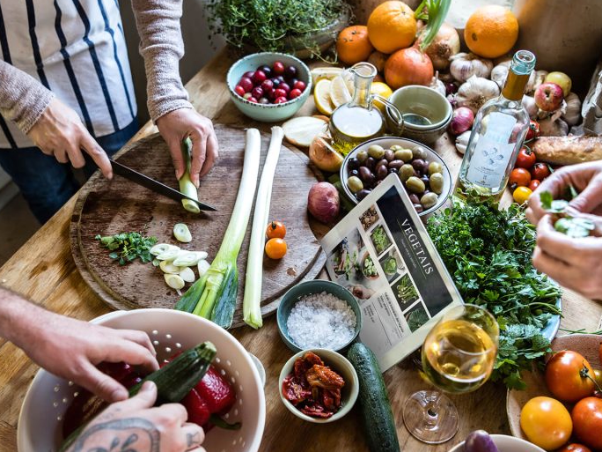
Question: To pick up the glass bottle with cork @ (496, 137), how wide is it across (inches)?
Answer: Looks like 3.3 inches.

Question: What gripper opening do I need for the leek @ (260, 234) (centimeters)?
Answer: 2.3 centimeters or so.

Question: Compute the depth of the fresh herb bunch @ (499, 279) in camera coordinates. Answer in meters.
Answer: Somewhere near 1.035 meters.

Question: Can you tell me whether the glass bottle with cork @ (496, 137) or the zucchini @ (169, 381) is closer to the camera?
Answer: Pretty sure it's the zucchini.

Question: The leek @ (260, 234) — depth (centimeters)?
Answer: 116.5 centimeters, roughly.

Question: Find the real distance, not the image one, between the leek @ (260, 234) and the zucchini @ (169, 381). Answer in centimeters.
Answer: ~38.3 centimeters

